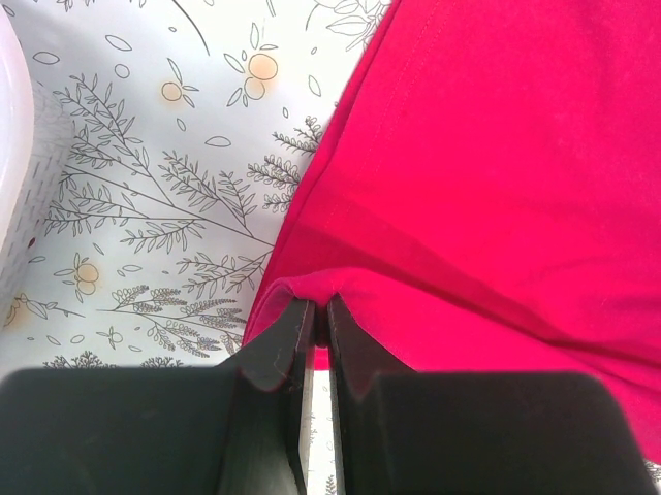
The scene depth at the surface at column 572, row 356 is 22.7 cm.
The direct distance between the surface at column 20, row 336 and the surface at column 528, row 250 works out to 26.6 cm.
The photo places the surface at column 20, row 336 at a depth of 20.5 cm.
